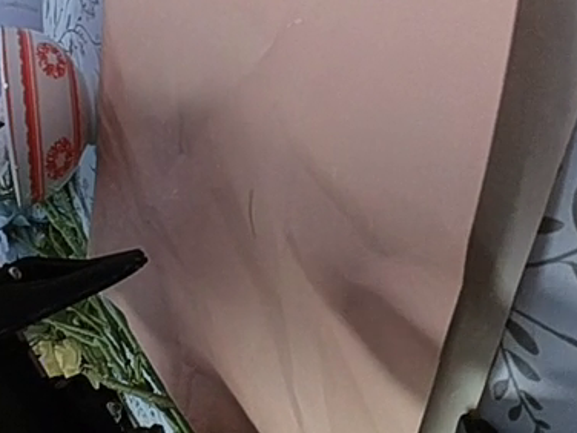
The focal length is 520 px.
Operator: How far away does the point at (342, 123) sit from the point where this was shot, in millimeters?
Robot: That's 110mm.
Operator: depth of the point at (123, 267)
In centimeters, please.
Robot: Close to 17.8cm.
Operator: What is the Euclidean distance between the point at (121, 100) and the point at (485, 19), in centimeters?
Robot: 21.9cm or so.
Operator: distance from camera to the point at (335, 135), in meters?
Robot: Approximately 0.113m.
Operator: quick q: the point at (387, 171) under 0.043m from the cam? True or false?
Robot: False
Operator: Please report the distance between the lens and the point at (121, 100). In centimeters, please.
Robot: It's about 25.7cm away.
